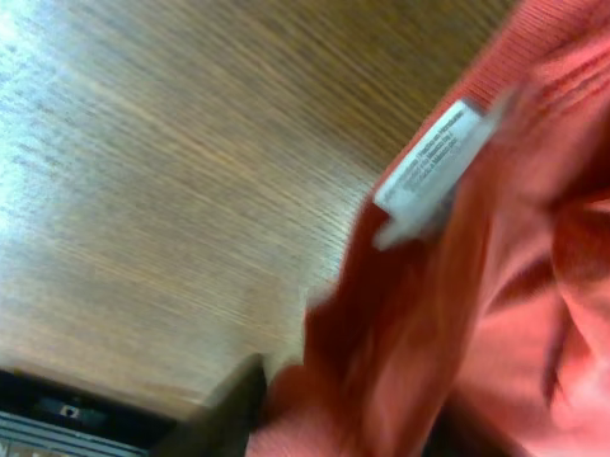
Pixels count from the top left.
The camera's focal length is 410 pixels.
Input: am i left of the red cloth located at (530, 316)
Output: Yes
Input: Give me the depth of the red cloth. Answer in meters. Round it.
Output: The red cloth sits about 0.14 meters away.
